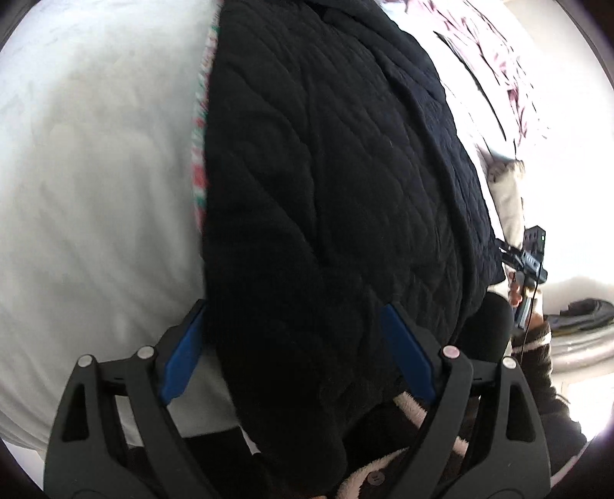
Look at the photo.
**i need the depth for point (394, 127)
No need to be exact.**
It's 0.19 meters away.

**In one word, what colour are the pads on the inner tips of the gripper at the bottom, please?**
Blue

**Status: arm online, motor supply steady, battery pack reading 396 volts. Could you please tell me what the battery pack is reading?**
396 volts

**What's the camera's distance to the long black quilted coat @ (326, 172)? No need to be exact.**
About 0.13 meters.

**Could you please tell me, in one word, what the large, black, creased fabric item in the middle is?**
Garment

**am i right that point (393, 210) is further from camera than point (344, 308)
Reply YES or NO.**
YES

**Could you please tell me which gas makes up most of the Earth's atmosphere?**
Nitrogen gas

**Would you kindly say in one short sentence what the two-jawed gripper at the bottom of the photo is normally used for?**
It is used for grasping and holding objects.

